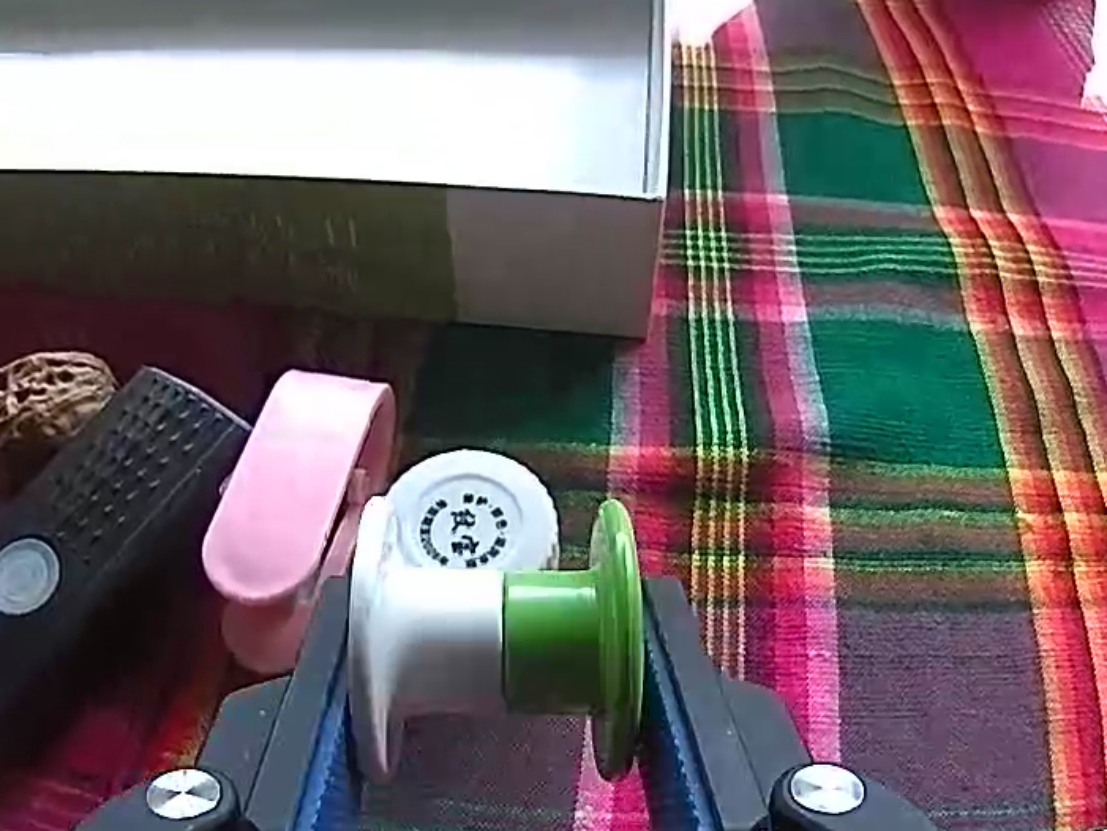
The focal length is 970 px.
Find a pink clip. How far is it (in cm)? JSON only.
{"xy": [281, 526], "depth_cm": 13.5}
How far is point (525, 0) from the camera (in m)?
0.27
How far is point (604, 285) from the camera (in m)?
0.18
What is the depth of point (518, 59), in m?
0.25
